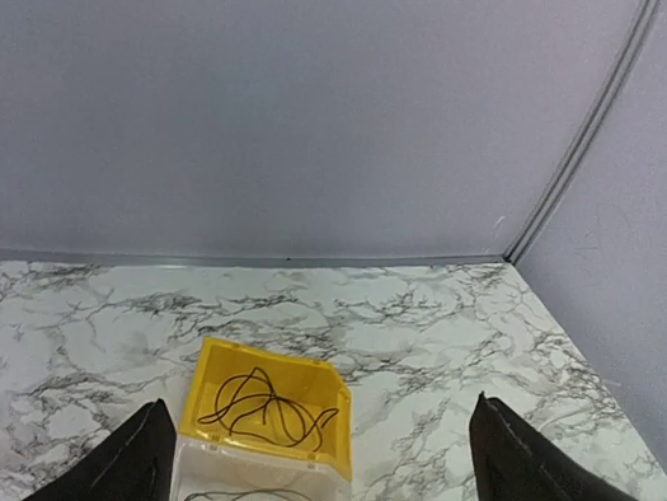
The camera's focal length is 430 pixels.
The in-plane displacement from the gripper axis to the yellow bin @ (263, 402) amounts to 64 mm left and 306 mm down.
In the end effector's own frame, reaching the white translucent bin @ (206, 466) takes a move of 104 mm left, 274 mm down and 144 mm forward.
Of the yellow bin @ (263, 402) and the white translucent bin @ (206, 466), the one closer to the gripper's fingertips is the white translucent bin.
